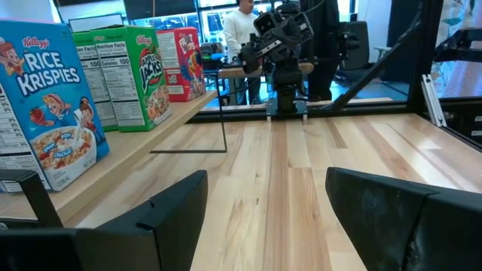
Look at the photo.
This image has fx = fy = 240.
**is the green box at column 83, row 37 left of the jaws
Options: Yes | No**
Yes

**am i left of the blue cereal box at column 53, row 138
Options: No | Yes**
No

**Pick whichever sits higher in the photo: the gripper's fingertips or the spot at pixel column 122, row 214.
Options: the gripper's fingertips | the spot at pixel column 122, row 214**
the gripper's fingertips

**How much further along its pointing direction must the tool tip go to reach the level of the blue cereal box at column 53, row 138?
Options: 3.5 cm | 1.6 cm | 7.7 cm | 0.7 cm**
7.7 cm

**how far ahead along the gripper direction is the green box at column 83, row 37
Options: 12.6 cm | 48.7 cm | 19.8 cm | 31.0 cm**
19.8 cm

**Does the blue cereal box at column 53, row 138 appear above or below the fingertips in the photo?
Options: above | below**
above

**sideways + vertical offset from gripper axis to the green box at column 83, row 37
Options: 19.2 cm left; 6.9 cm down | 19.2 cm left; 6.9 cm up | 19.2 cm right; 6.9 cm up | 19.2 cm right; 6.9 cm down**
19.2 cm left; 6.9 cm up

